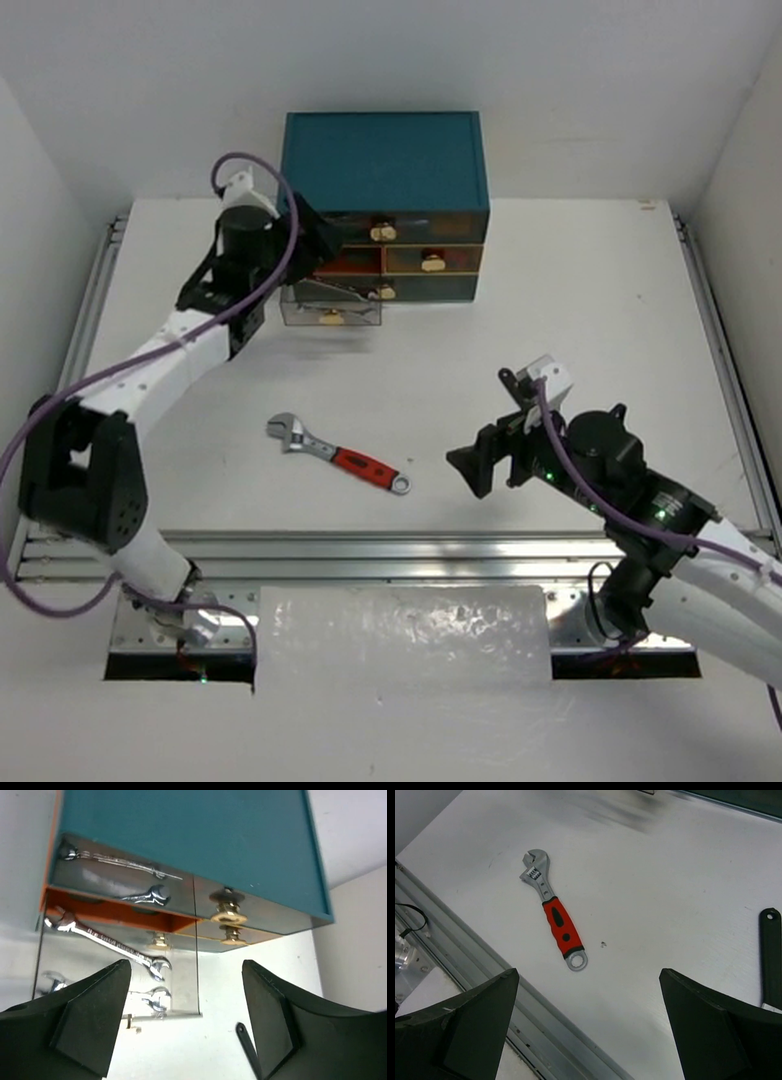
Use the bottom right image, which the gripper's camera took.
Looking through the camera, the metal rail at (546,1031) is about 33.0 cm away.
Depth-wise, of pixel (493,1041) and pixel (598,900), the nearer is pixel (493,1041).
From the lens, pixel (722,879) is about 35.0 cm away.
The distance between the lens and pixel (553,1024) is 33.2 cm.
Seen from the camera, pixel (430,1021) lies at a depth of 7.2 cm.
